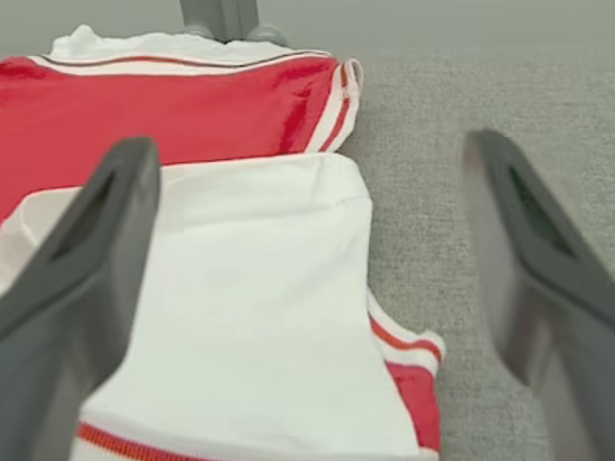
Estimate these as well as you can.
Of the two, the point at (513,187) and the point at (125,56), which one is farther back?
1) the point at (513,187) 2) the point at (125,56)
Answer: 2
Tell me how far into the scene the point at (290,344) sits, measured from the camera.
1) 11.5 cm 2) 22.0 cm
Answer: 2
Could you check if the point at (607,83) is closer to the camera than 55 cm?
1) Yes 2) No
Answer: 1
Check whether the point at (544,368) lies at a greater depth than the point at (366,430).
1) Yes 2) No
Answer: 2
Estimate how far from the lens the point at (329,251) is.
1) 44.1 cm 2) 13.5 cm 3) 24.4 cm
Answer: 3
